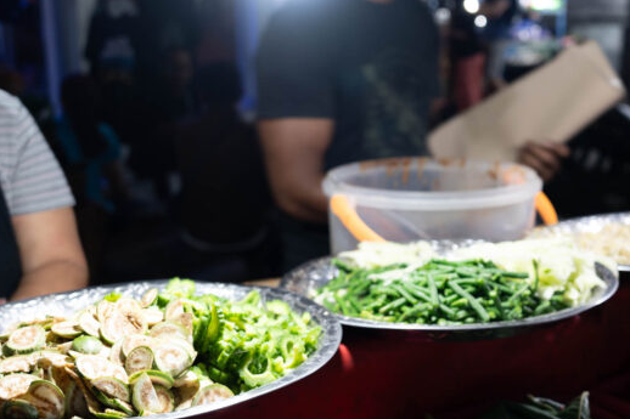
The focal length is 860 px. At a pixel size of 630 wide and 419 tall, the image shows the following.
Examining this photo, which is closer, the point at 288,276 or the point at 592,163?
the point at 288,276

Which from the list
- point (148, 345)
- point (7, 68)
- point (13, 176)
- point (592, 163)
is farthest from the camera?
point (592, 163)

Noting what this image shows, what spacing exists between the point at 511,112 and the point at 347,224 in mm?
1176

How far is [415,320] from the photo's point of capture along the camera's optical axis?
2047 millimetres

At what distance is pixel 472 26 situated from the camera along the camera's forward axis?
9320 millimetres

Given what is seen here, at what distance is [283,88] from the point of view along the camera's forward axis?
4.07 metres

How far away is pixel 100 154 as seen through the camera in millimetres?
7257

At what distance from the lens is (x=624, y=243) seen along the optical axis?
262 cm

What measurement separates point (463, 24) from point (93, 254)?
543cm

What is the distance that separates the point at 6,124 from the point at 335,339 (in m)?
1.82

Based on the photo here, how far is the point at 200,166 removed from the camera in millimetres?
6254

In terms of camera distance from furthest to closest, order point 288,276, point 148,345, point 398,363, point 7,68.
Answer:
point 7,68 → point 288,276 → point 398,363 → point 148,345

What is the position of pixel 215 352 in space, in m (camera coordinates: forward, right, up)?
(1.74, -0.19, -0.28)

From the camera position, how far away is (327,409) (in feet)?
6.57

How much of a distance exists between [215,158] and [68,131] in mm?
1308

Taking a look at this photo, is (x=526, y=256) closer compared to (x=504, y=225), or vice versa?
(x=526, y=256)

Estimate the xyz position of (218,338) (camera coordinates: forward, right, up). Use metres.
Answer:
(1.75, -0.19, -0.26)

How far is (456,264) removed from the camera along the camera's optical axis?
2274mm

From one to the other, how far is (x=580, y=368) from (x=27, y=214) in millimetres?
1983

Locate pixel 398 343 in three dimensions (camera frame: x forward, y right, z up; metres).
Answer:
(2.09, 0.20, -0.33)

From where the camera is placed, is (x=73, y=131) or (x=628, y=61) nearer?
(x=73, y=131)

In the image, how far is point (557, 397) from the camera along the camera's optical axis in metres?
2.39

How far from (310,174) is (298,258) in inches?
19.0
